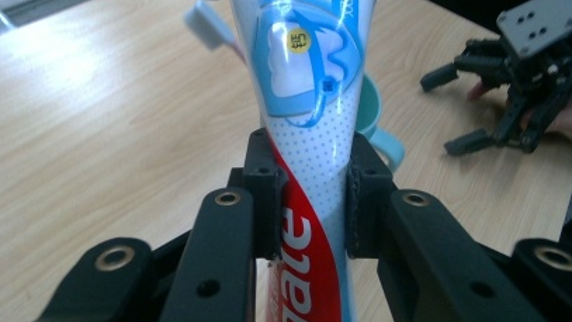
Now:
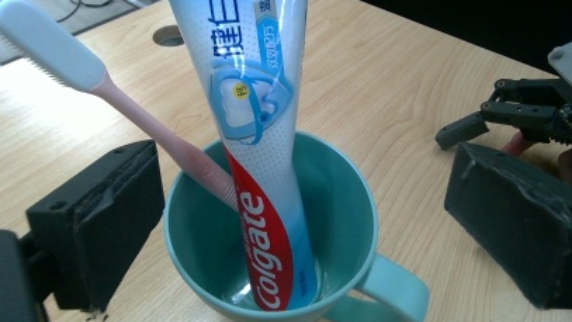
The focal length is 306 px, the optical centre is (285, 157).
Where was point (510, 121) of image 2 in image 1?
[474, 69]
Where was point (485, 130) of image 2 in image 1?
[456, 76]
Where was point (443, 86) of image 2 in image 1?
[430, 47]
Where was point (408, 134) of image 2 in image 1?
[400, 79]
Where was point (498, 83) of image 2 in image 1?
[468, 42]
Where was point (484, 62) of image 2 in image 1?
[464, 30]
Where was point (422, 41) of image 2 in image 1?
[416, 10]
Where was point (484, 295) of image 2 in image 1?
[442, 182]
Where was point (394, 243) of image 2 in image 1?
hidden
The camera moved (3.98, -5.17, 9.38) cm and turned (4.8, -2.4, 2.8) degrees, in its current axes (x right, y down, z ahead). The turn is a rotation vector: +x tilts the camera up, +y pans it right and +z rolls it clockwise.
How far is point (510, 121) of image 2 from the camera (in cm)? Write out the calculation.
Match in image 1: (474, 69)
Lens distortion: small
Without the rotation = (474, 69) rotated by (-4.8, 2.4, -2.8) degrees = (484, 85)
Disparity in y = 85 − 121 = -36 px
Pixels from centre = 85 − 157 = -72 px
Depth = (focal length × move down − pixels from centre × move ahead) / disparity = (306 × (-5.17) − (-72) × 9.38) / (-36) = (-1582.02 − (-675.36)) / (-36) = -906.66 / (-36) = 25.2 cm
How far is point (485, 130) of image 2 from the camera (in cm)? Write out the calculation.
Match in image 1: (456, 76)
Lens distortion: small
Without the rotation = (456, 76) rotated by (-4.8, 2.4, -2.8) degrees = (466, 93)
Disparity in y = 93 − 130 = -37 px
Pixels from centre = 93 − 157 = -64 px
Depth = (focal length × move down − pixels from centre × move ahead) / disparity = (306 × (-5.17) − (-64) × 9.38) / (-37) = (-1582.02 − (-600.32)) / (-37) = -981.7 / (-37) = 26.5 cm
